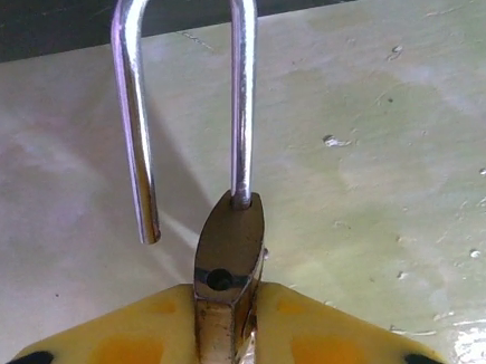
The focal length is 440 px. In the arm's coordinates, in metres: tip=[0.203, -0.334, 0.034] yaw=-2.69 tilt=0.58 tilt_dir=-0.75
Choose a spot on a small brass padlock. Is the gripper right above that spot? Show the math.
Small brass padlock: pixel (229, 235)
Going straight down, the gripper lands at: (226, 282)
Gap right in the image ≈ 0.002 m
Gap up in the image ≈ 0.011 m
Image right, in the arm's axes = (cos(yaw), sin(yaw)) = (cos(-2.69), sin(-2.69)) = (-0.900, -0.436)
Image up, in the arm's axes = (-sin(yaw), cos(yaw)) = (0.436, -0.900)
Move = gap right × image right + gap up × image up = 0.002 × (-0.900, -0.436) + 0.011 × (0.436, -0.900) = (0.003, -0.011) m
Goal = tip + move = (0.203, -0.334) + (0.003, -0.011) = (0.206, -0.345) m
Length of the move = √(0.003² + (-0.011)²) = 0.011 m
Lined up (within 0.02 m)? 0.011 < 0.02, so yes
